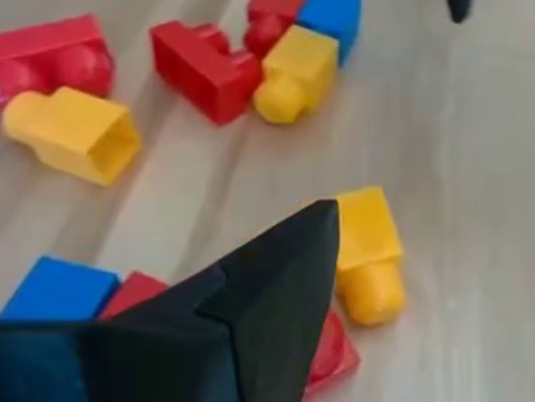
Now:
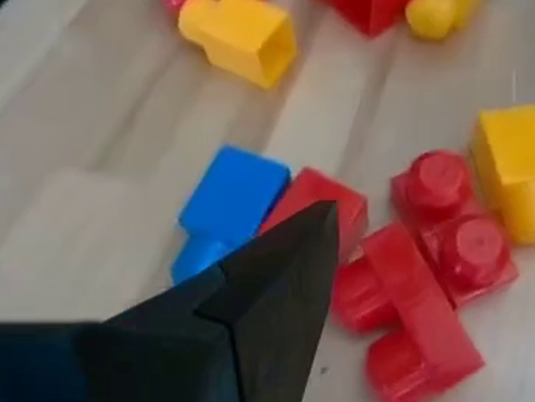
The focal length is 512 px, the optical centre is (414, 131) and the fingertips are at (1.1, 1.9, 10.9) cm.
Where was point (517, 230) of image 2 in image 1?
[358, 313]
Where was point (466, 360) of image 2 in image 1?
out of view
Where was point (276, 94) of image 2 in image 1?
[116, 190]
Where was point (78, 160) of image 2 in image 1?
out of view
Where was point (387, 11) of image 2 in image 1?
[235, 100]
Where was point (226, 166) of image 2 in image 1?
[42, 279]
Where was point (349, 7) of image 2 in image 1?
[197, 96]
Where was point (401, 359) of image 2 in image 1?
out of view
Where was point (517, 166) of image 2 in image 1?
[358, 248]
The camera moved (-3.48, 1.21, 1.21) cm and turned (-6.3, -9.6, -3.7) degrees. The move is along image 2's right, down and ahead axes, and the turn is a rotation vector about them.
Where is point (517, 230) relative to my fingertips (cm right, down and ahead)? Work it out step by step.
Same point in image 1: (358, 313)
Lens distortion: small
Corrected for the turn = (358, 313) rotated by (6.3, 9.6, 3.7) degrees = (435, 250)
Parallax in x = 435 - 517 = -82 px
Pixels from centre = 435 - 414 = 21 px
Depth = (focal length * move right - pixels from centre * move ahead) / parallax = (512 * (-3.48) - 21 * 1.21) / (-82) = (-1781.76 - 25.41) / (-82) = -1807.17 / (-82) = 22.0 cm
Right of the camera = (x - centre x) * depth / focal length = (517 - 414) * 22.0 / 512 = 4.4 cm
Down from the camera = (y - centre y) * depth / focal length = (230 - 131) * 22.0 / 512 = 4.3 cm
Offset = (right, down, depth) - fingertips = (4.4, 4.3, 22.0) - (1.1, 1.9, 10.9) = (3.3, 2.4, 11.1) cm
Between the fingers? no
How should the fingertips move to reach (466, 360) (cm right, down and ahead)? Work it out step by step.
Same point in image 1: out of view, so can't triangulate
Depth ≈ 17.8 cm
Right of the camera = (x - centre x) * depth / focal length = (466 - 414) * 17.8 / 512 = 1.8 cm
Down from the camera = (y - centre y) * depth / focal length = (360 - 131) * 17.8 / 512 = 8.0 cm
Offset = (right, down, depth) - fingertips = (1.8, 8.0, 17.8) - (1.1, 1.9, 10.9) = (0.7, 6.1, 6.9) cm
Between the fingers? no
